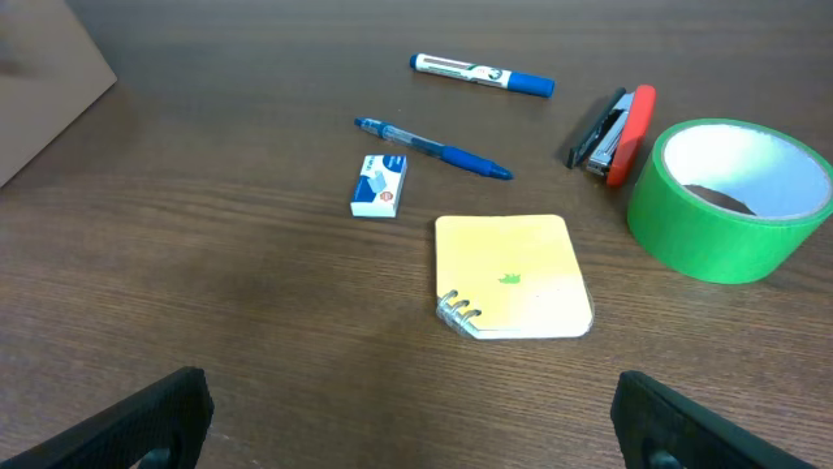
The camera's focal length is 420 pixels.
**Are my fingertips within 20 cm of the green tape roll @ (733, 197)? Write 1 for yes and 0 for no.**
0

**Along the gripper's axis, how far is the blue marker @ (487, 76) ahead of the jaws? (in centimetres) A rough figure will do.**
34

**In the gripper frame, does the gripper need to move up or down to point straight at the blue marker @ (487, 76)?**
up

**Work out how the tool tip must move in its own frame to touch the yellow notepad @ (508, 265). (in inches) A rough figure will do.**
right: 2; down: 2; forward: 6

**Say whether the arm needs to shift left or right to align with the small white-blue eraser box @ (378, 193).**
left

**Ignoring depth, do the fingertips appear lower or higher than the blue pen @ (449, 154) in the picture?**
lower

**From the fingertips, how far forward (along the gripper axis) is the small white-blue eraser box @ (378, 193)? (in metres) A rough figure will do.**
0.20

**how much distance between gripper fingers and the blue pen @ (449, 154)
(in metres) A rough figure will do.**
0.25

